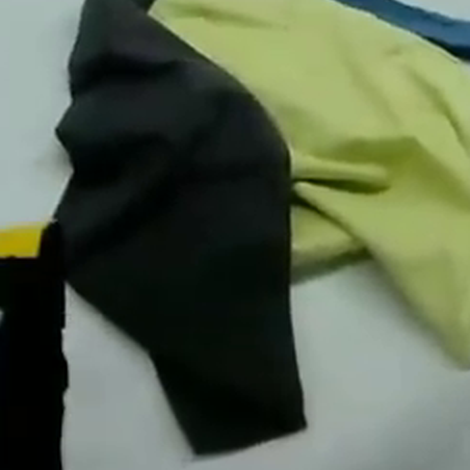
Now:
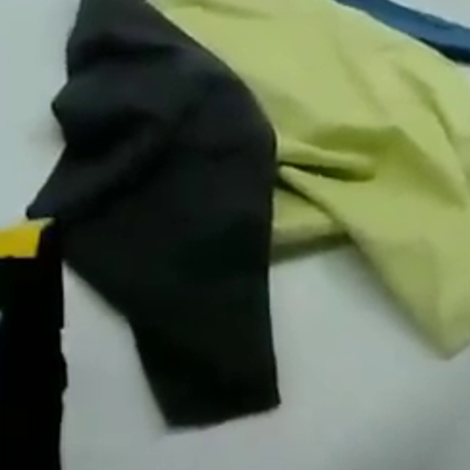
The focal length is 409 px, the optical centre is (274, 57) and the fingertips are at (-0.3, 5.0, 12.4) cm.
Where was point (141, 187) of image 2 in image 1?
[154, 213]
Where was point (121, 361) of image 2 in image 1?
[142, 391]
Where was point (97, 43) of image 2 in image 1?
[100, 61]
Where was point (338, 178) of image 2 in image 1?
[352, 190]
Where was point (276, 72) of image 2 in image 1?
[285, 82]
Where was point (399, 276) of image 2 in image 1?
[420, 290]
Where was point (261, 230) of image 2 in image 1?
[280, 252]
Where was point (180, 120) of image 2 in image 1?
[191, 141]
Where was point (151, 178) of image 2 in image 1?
[164, 202]
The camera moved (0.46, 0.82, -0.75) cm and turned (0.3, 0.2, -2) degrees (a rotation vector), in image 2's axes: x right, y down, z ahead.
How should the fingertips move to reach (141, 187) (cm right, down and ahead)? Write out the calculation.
Match in image 1: (154, 213)
Lens distortion: too large to triangulate
Depth ~ 16.4 cm
Right of the camera ~ -5.8 cm
Down from the camera ~ 5.6 cm
From the fingertips = (right, down, depth) - fingertips = (-5.8, 5.6, 16.4) - (-0.3, 5.0, 12.4) = (-5.5, 0.6, 4.0) cm
Would the fingertips close on that exact spot? no
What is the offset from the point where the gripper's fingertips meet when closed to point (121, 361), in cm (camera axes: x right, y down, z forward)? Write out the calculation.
Match in image 1: (142, 391)
Lens distortion: too large to triangulate
Depth ~ 11.2 cm
Right of the camera ~ -5.7 cm
Down from the camera ~ 11.3 cm
From the fingertips = (right, down, depth) - fingertips = (-5.7, 11.3, 11.2) - (-0.3, 5.0, 12.4) = (-5.4, 6.3, -1.2) cm
Would the fingertips close on that exact spot? no
